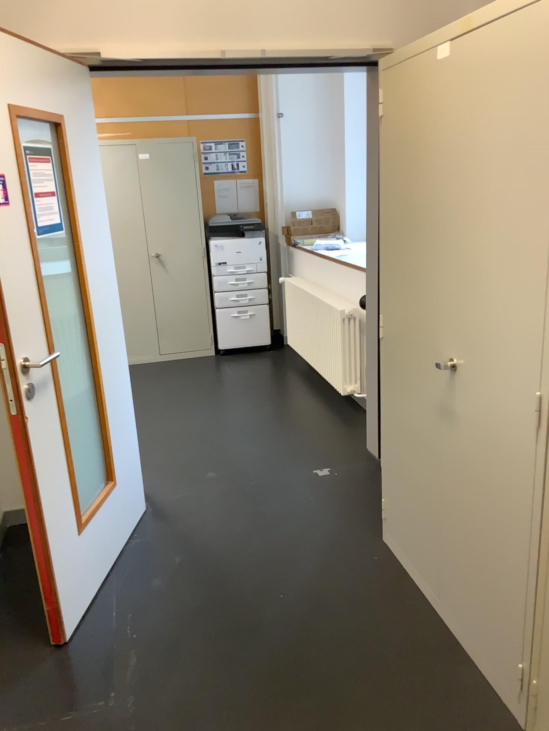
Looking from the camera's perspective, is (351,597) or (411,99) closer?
(411,99)

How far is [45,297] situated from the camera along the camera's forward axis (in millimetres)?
2008

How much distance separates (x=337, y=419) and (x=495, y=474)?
2328mm

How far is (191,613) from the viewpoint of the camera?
2230 mm

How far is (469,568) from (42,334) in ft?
5.03

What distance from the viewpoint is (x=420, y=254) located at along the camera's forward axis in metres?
1.98

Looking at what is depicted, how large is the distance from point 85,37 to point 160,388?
9.07 feet

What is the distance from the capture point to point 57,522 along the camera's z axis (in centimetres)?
208

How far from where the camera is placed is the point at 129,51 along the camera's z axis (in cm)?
254

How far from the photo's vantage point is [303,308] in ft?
15.5

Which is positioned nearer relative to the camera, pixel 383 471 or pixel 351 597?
pixel 351 597

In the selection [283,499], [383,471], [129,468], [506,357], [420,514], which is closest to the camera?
[506,357]

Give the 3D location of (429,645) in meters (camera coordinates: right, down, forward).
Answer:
(0.52, 0.96, 2.01)

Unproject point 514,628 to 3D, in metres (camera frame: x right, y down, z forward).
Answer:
(0.66, 0.74, 1.65)

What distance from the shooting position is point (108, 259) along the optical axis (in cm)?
262

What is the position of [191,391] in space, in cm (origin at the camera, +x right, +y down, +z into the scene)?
(-63, 26, 467)

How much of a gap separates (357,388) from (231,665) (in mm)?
1923

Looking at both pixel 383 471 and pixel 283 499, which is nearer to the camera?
pixel 383 471

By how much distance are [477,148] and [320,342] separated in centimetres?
291

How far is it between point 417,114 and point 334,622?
172 centimetres

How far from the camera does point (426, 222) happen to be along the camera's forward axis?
75.0 inches

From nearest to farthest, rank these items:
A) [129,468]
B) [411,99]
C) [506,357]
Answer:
[506,357]
[411,99]
[129,468]

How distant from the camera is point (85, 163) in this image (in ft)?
7.72
